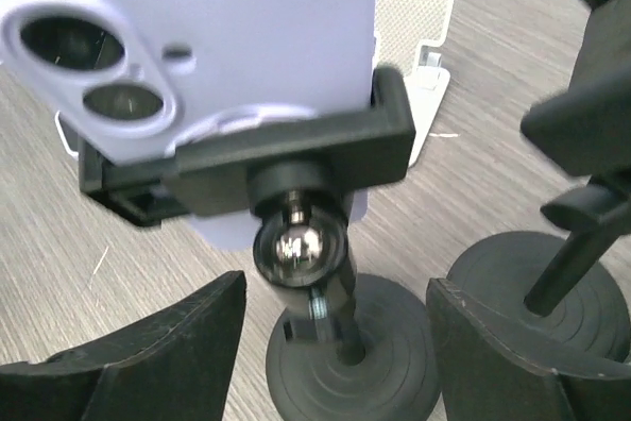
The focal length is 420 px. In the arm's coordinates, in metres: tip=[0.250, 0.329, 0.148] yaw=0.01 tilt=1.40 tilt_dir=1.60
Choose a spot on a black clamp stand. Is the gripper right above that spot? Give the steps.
Black clamp stand: at (353, 380)
Where the gripper would land: (333, 288)
Offset right in the picture: about -0.006 m (measured parallel to the ground, though from here the point appears right of the landing spot)
Offset up in the picture: about -0.008 m
Picture right, in the arm's axes = (cos(yaw), sin(yaw)) = (cos(0.01), sin(0.01)) = (1.000, 0.010)
Picture up, in the arm's axes = (-sin(yaw), cos(yaw)) = (-0.010, 1.000)
Move = offset right * picture right + offset up * picture up = -0.006 * (1.000, 0.010) + (-0.008) * (-0.010, 1.000) = (-0.006, -0.008) m
New position = tip + move = (0.250, 0.329) + (-0.006, -0.008) = (0.244, 0.321) m
Length of the move = sqrt((-0.006)^2 + (-0.008)^2) = 0.010 m
Lined up (within 0.02 m)? 0.010 < 0.02, so yes
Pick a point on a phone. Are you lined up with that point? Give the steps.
Phone: at (152, 68)
Where the gripper would land: (333, 288)
Offset right in the picture: about -0.026 m
Offset up in the picture: about 0.014 m
Picture right, in the arm's axes = (cos(yaw), sin(yaw)) = (cos(0.01), sin(0.01)) = (1.000, 0.010)
Picture up, in the arm's axes = (-sin(yaw), cos(yaw)) = (-0.010, 1.000)
Move = offset right * picture right + offset up * picture up = -0.026 * (1.000, 0.010) + 0.014 * (-0.010, 1.000) = (-0.026, 0.014) m
New position = tip + move = (0.250, 0.329) + (-0.026, 0.014) = (0.224, 0.343) m
Length of the move = sqrt((-0.026)^2 + 0.014^2) = 0.030 m
Lined up (within 0.02 m)? 0.030 >= 0.02, so no
